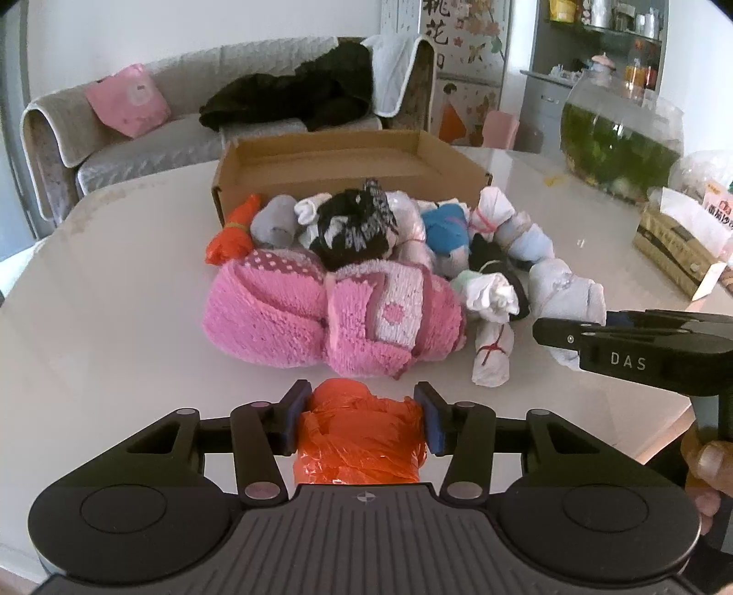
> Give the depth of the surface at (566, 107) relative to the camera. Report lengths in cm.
53.2 cm
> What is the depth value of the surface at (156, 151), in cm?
95.2 cm
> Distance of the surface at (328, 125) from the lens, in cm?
108.2 cm
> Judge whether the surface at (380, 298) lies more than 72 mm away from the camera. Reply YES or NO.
YES
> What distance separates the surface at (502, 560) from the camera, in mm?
40 mm
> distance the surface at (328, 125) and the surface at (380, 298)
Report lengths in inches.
44.5 in
